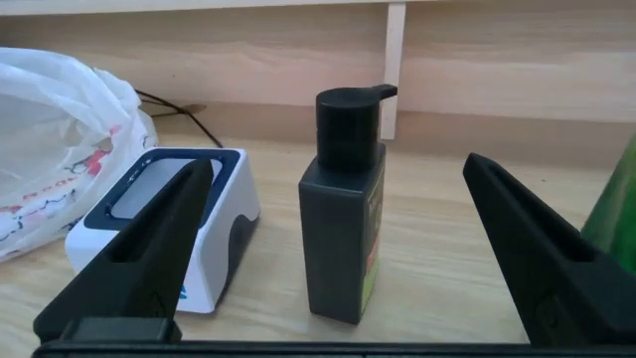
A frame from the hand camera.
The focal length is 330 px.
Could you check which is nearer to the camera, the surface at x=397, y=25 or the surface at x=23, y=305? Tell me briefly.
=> The surface at x=23, y=305 is nearer the lens.
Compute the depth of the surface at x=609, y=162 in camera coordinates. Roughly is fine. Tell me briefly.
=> It's 34 centimeters away.
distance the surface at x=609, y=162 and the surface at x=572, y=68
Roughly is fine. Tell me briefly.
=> Somewhere around 13 centimeters.
